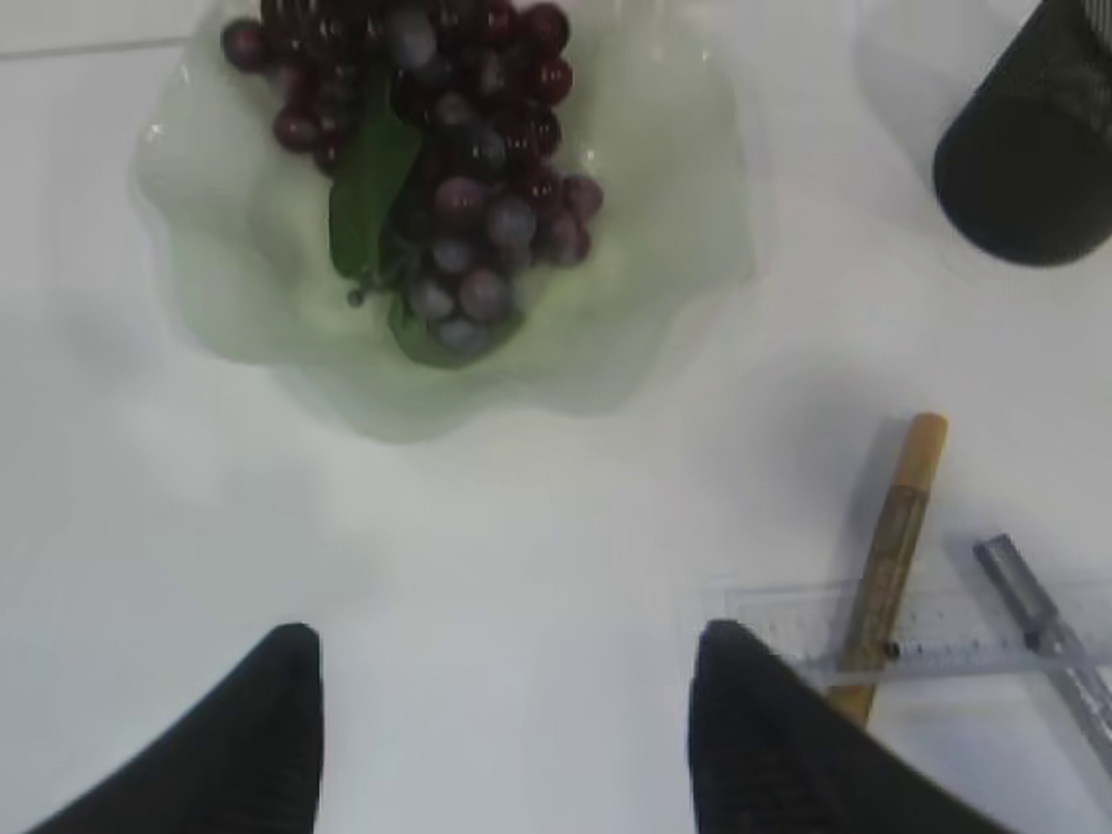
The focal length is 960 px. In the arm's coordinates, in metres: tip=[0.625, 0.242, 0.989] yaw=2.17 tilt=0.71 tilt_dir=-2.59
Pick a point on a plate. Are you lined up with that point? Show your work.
Plate: at (645, 293)
Spot straight below the gripper: (467, 745)
Error right in the picture: about 0.066 m
Error up in the picture: about 0.167 m
Picture right, in the arm's axes = (cos(yaw), sin(yaw)) = (cos(2.17), sin(2.17)) = (-0.564, 0.826)
Picture up, in the arm's axes = (-sin(yaw), cos(yaw)) = (-0.826, -0.564)
Move = error right * picture right + error up * picture up = 0.066 * (-0.564, 0.826) + 0.167 * (-0.826, -0.564) = (-0.175, -0.040) m
Target = tip + move = (0.625, 0.242) + (-0.175, -0.040) = (0.450, 0.202) m
Length of the move = sqrt((-0.175)^2 + (-0.040)^2) = 0.180 m
Lined up (within 0.02 m)? 0.180 >= 0.02, so no
